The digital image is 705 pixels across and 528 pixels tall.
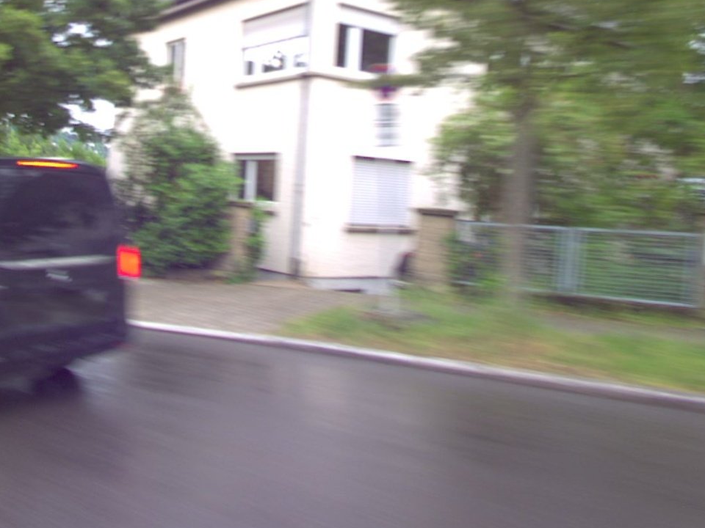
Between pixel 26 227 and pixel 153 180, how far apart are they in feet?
31.4

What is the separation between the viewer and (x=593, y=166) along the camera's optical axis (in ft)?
39.8

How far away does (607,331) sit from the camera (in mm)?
9790

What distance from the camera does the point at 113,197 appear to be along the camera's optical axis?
5.64 m

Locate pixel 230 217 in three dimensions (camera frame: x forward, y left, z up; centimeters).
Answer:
(1350, 228, 83)

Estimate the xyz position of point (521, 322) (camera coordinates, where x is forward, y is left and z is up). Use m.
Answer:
(7.75, -1.62, -0.55)

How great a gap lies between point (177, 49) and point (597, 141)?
11084 millimetres

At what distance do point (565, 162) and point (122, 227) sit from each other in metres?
8.52

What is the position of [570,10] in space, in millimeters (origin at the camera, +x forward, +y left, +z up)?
(7239, -2040, 2345)

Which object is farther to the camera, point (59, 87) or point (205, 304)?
point (59, 87)

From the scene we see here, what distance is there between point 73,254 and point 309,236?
961cm

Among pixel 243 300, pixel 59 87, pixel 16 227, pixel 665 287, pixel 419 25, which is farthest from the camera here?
pixel 59 87

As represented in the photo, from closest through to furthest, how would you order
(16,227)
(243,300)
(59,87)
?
(16,227) < (243,300) < (59,87)

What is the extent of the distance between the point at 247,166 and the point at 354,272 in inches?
134

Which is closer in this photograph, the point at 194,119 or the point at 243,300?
the point at 243,300

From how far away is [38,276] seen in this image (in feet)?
16.2

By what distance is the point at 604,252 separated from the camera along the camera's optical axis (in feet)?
42.4

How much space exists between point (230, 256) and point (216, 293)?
1164 mm

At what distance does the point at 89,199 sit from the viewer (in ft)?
17.9

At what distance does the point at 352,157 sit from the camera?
15.4m

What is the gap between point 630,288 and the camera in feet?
38.3

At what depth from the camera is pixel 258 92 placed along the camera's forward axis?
15.8 m

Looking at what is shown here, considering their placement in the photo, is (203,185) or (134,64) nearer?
(134,64)
